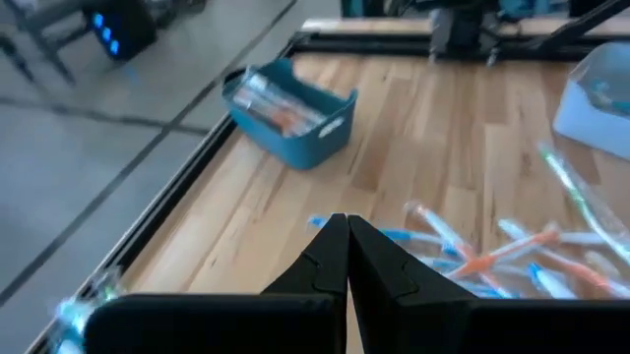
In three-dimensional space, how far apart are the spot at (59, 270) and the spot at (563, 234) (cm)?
About 187.3 cm.
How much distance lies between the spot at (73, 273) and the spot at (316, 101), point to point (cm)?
About 154.2 cm.
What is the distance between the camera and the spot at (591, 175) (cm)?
About 39.8 cm.
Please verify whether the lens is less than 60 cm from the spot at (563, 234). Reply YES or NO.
YES.
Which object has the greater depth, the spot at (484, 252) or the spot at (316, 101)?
The spot at (316, 101).
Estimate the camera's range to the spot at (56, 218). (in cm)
About 170.8 cm.
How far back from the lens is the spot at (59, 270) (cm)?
About 145.9 cm.
